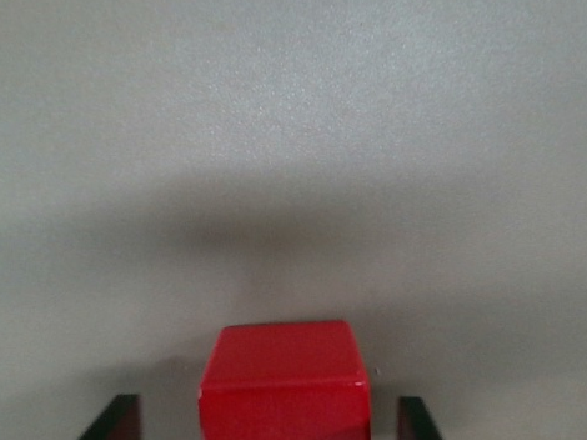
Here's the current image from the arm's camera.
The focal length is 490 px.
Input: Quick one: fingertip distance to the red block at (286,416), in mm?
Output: 37
